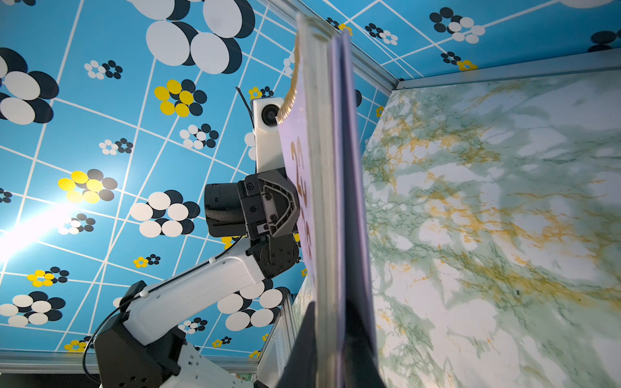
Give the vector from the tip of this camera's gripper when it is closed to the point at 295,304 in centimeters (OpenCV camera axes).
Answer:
(-8.6, 28.8, 59.3)

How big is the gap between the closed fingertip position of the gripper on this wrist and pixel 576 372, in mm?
261

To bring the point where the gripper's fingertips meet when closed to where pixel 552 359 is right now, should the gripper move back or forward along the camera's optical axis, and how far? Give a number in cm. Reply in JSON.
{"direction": "forward", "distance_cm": 10.9}

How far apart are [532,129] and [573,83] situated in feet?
0.190

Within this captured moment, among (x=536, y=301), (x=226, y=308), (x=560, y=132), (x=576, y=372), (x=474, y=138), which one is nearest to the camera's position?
(x=576, y=372)

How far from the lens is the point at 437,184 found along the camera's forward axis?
14.56 inches

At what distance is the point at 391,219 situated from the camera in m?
0.435

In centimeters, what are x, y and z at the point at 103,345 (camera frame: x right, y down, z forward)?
(-27.2, 17.9, 27.0)

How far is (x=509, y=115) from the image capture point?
306 millimetres

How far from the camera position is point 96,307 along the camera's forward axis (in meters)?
0.597

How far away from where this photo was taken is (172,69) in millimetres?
484

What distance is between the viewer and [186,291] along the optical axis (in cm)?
31.0

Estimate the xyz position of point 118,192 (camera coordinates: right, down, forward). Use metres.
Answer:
(-0.499, 0.006, 0.528)

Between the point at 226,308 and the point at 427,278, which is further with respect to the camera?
the point at 226,308

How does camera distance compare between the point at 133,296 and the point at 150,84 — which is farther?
the point at 150,84

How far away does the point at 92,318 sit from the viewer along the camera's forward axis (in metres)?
0.603

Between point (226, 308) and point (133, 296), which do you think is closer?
point (133, 296)

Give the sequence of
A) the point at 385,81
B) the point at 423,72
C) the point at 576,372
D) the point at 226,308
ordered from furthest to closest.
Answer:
1. the point at 226,308
2. the point at 385,81
3. the point at 423,72
4. the point at 576,372

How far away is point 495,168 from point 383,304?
26.9 cm

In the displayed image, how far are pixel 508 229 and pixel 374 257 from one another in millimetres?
230

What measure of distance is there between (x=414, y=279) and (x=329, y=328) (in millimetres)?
336

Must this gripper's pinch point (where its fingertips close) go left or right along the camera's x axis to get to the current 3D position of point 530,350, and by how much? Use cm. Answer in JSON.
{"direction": "right", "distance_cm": 20.8}

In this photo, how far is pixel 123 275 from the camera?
59.0 centimetres

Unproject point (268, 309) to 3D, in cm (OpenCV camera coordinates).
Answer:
(-18.3, 37.8, 73.4)

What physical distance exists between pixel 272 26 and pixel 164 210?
508 mm

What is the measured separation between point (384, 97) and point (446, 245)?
16.56 inches

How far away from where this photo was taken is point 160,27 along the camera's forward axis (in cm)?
45.8
